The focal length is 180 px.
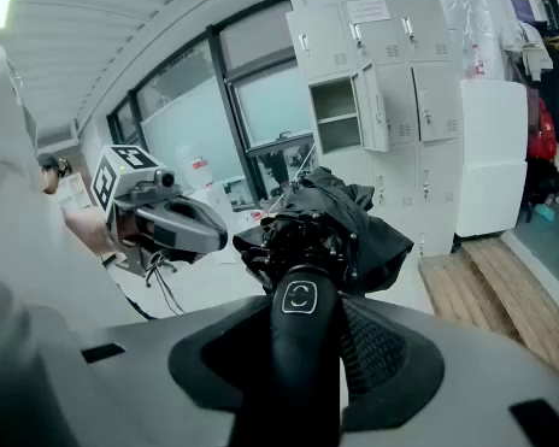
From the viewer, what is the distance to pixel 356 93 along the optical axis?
2.569ft

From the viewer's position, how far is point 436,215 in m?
0.908

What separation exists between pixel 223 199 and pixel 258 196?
42.9 cm

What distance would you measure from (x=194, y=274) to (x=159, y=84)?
2.538 metres

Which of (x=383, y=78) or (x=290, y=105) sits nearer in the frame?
(x=383, y=78)

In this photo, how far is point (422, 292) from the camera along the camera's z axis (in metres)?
0.966

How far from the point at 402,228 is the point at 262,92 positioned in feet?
5.864

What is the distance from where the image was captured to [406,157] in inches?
32.55

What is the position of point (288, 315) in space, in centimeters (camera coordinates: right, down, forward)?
(0.4, 4.8, 9.1)

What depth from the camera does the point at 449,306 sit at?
2.397 feet

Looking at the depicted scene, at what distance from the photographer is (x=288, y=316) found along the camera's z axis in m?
0.091

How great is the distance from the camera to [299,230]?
125 mm

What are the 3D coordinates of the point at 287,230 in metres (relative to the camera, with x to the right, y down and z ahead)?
(0.005, 0.005, 0.125)

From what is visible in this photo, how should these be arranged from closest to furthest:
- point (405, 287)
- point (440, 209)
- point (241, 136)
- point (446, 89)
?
point (446, 89) → point (440, 209) → point (405, 287) → point (241, 136)

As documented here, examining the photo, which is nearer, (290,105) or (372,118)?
(372,118)

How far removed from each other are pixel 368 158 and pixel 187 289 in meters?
2.139

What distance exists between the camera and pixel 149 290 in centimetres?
212.6
